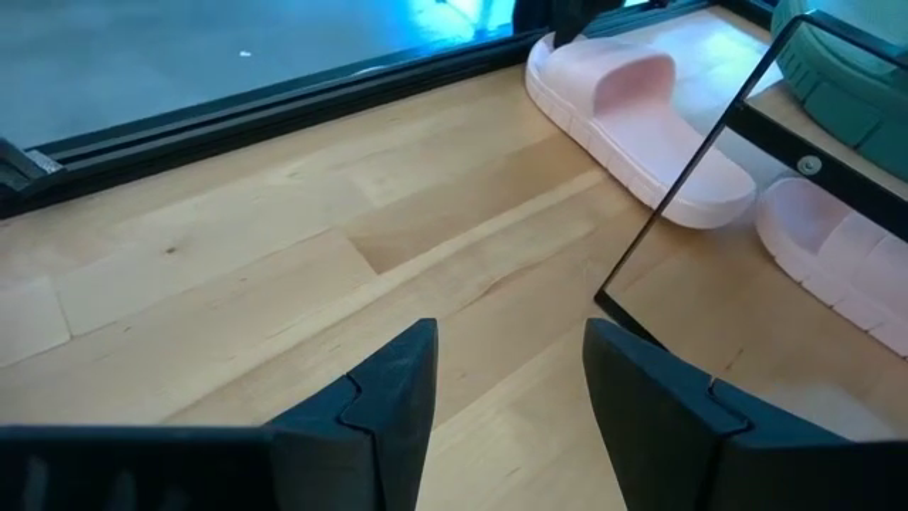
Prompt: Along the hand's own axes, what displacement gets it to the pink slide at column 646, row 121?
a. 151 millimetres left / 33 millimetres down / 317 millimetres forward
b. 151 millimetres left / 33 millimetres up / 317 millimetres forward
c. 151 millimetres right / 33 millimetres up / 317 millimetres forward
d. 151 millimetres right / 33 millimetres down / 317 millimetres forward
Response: c

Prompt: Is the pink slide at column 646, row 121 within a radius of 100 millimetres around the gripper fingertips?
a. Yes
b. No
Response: b

